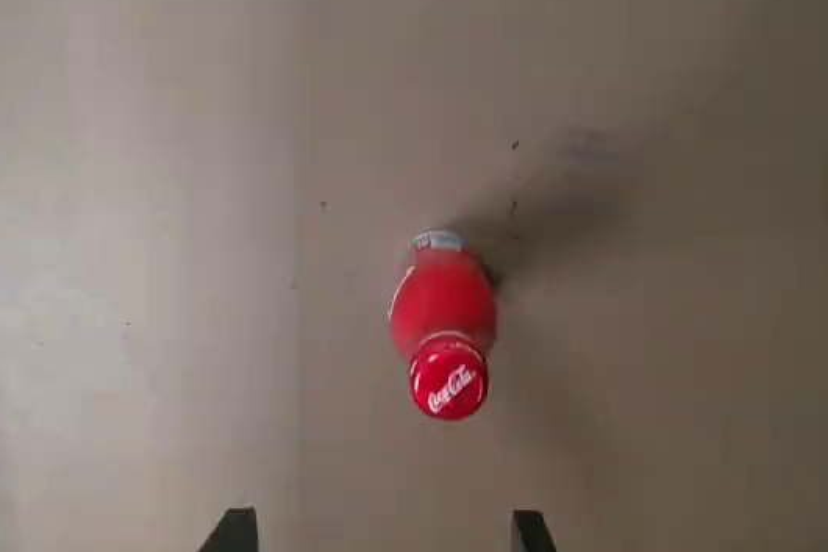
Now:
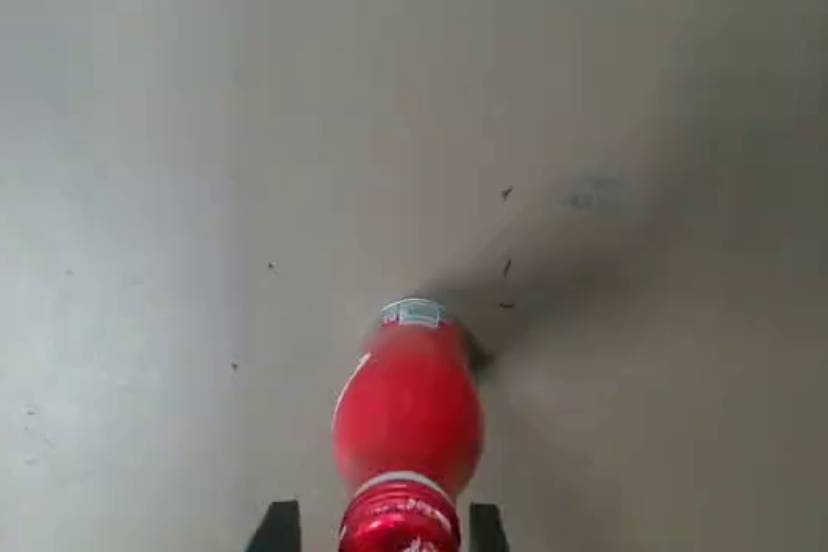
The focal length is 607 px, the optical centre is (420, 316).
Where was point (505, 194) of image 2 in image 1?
[513, 146]
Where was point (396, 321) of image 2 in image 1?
[428, 246]
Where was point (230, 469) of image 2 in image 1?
[288, 369]
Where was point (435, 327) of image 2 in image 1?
[459, 250]
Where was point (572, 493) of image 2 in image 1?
[562, 389]
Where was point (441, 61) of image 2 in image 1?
[464, 36]
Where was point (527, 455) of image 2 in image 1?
[527, 359]
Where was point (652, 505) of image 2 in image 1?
[626, 400]
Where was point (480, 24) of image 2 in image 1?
[497, 5]
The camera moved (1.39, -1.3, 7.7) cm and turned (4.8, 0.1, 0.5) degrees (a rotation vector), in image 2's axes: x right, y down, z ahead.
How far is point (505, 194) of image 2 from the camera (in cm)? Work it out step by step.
In image 1: (513, 146)
Lens distortion: small
Without the rotation = (513, 146) rotated by (-4.8, -0.1, -0.5) degrees = (509, 199)
Parallax in y = 199 − 194 = 5 px, too small to triangulate
Depth by eye ≈ 29.3 cm
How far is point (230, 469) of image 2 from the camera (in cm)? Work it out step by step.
In image 1: (288, 369)
Lens distortion: small
Without the rotation = (288, 369) rotated by (-4.8, -0.1, -0.5) degrees = (286, 422)
Parallax in x = 286 − 230 = 56 px
Pixels from centre = 286 − 420 = -134 px
Depth = (focal length × move right − pixels from centre × move ahead) ÷ parallax = (607 × 1.39 − (-134) × 7.7) ÷ 56 = (843.73 − (-1031.8)) ÷ 56 = 1875.53 ÷ 56 = 33.5 cm
